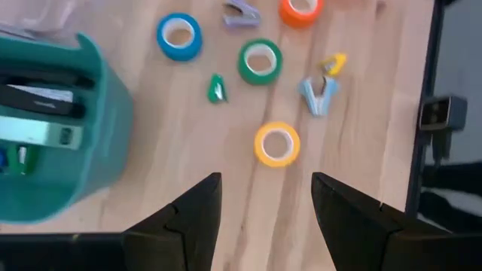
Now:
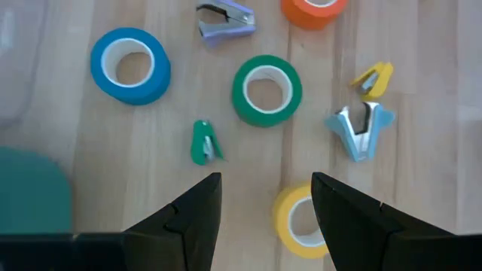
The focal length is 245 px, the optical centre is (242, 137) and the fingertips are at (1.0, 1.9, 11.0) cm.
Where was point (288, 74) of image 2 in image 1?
[274, 52]
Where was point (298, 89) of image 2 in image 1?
[280, 62]
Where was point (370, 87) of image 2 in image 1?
[329, 68]
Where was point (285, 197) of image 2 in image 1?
[262, 128]
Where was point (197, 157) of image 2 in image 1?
[211, 97]
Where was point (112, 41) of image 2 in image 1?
[171, 18]
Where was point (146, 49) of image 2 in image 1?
[189, 27]
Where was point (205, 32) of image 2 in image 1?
[226, 21]
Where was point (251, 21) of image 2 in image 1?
[257, 17]
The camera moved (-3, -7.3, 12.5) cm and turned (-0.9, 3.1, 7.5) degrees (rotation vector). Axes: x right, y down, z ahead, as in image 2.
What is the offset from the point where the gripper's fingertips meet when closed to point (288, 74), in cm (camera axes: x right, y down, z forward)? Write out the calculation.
In image 1: (274, 52)
Lens distortion: small
With the camera's turn undone = (274, 52) rotated by (0.9, -3.1, -7.5) degrees = (249, 45)
Shift in x = 249 − 288 = -39 px
Pixels from centre = 249 − 242 = 7 px
Depth = (focal length × move right − pixels from centre × move ahead) / shift = (245 × (-3) − 7 × 12.5) / (-39) = (-735 − 87.5) / (-39) = -822.5 / (-39) = 21.1 cm
Right of the camera = (x − centre x) × depth / focal length = (288 − 242) × 21.1 / 245 = 4.0 cm
Down from the camera = (y − centre y) × depth / focal length = (74 − 137) × 21.1 / 245 = -5.4 cm
Offset = (right, down, depth) − fingertips = (4.0, -5.4, 21.1) − (1.0, 1.9, 11.0) = (3.0, -7.3, 10.1) cm
Between the fingers? no
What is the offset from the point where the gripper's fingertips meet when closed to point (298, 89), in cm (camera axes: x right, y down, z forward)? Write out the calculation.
In image 1: (280, 62)
Lens distortion: small
With the camera's turn undone = (280, 62) rotated by (0.9, -3.1, -7.5) degrees = (256, 55)
Shift in x = 256 − 298 = -42 px
Pixels from centre = 256 − 242 = 14 px
Depth = (focal length × move right − pixels from centre × move ahead) / shift = (245 × (-3) − 14 × 12.5) / (-42) = (-735 − 175) / (-42) = -910 / (-42) = 21.7 cm
Right of the camera = (x − centre x) × depth / focal length = (298 − 242) × 21.7 / 245 = 5.0 cm
Down from the camera = (y − centre y) × depth / focal length = (89 − 137) × 21.7 / 245 = -4.3 cm
Offset = (right, down, depth) − fingertips = (5.0, -4.3, 21.7) − (1.0, 1.9, 11.0) = (4.0, -6.2, 10.7) cm
Between the fingers? no
